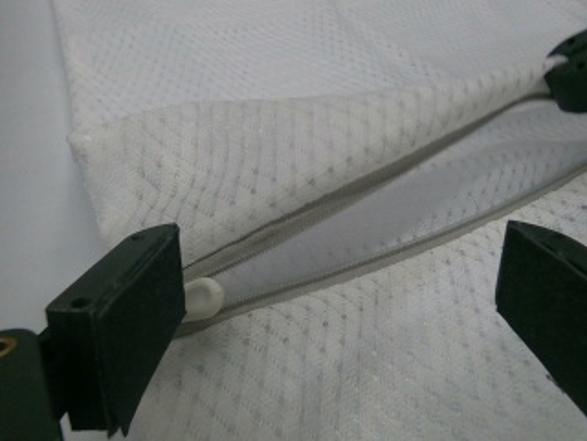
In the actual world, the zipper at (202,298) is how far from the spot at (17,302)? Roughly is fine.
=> Measured point to point, the zipper at (202,298) and the spot at (17,302) are 7 cm apart.
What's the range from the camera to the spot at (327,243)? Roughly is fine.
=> The range from the camera to the spot at (327,243) is 14 cm.
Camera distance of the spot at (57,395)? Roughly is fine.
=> From the viewpoint of this photo, the spot at (57,395) is 7 cm away.
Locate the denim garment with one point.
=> I can't spot any denim garment.
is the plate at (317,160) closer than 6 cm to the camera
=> I'd need a view that shows the plate, and this one doesn't.
